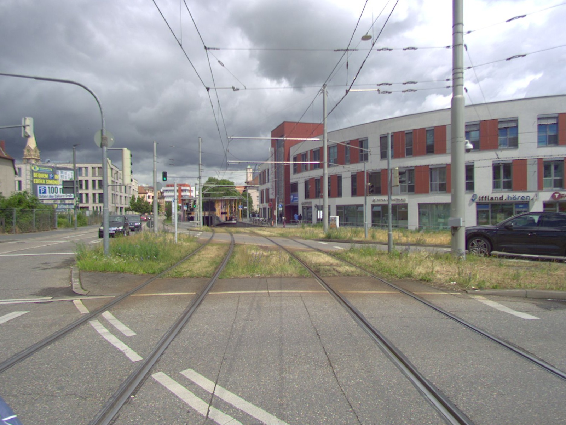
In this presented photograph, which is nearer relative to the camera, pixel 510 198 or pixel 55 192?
pixel 510 198

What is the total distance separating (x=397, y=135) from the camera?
1599 inches

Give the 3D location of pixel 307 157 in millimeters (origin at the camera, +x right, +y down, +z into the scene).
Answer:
(3611, -7860, 51952)

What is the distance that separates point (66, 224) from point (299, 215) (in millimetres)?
31413

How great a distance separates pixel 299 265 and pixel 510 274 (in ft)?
20.1

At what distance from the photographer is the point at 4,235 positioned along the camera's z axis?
2541 centimetres

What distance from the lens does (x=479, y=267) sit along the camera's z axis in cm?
1066

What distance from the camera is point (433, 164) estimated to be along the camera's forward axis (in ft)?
126

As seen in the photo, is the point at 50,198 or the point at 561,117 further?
the point at 50,198

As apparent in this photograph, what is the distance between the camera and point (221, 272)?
35.1 ft

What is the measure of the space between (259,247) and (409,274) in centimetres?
1220

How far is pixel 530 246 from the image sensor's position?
12.4m

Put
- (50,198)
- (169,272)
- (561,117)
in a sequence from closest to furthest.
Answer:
(169,272) → (561,117) → (50,198)

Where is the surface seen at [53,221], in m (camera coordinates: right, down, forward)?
(-22.84, 0.84, 33.72)

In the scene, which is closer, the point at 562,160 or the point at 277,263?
the point at 277,263

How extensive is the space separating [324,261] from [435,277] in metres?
4.80

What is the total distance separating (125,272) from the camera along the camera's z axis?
8.97m

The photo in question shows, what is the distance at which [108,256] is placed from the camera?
1060 cm

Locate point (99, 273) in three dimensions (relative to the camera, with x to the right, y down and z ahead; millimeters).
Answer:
(-4605, 1503, 8609)

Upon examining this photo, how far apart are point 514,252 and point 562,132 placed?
95.1 feet

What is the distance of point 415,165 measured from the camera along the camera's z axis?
3944 centimetres

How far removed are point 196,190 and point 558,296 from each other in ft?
149

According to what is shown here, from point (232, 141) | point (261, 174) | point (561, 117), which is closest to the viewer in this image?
point (232, 141)
